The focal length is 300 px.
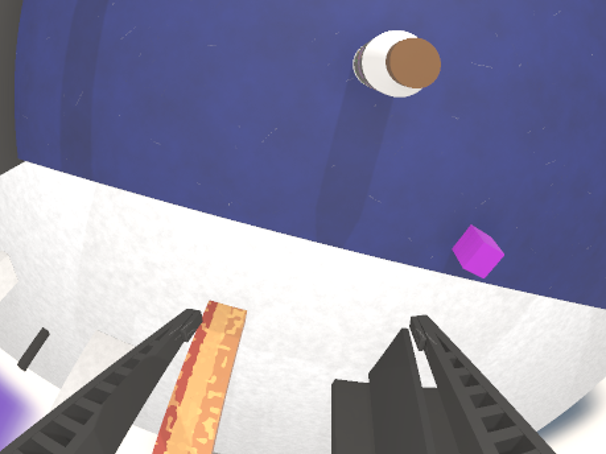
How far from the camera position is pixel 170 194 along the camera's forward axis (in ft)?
1.153

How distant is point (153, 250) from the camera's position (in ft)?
4.568

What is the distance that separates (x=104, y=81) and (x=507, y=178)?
20.15 inches

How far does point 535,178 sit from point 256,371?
78.15 inches

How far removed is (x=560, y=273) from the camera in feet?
1.214

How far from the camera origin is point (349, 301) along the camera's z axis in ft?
4.780

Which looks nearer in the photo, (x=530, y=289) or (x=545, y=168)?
(x=545, y=168)

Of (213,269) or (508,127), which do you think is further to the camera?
(213,269)

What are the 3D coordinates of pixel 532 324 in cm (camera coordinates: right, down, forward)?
(154.0, 66.7, 151.2)

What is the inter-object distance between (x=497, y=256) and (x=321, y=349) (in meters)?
1.534

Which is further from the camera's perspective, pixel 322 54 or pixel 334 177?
pixel 334 177

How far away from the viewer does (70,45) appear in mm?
252

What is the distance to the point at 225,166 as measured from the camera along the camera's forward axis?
32.8 cm

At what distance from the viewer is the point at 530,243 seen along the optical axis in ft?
1.135

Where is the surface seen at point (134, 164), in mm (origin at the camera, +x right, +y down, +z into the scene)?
(-217, -79, 333)

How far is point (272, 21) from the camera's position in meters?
0.245

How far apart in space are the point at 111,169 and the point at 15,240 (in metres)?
2.269
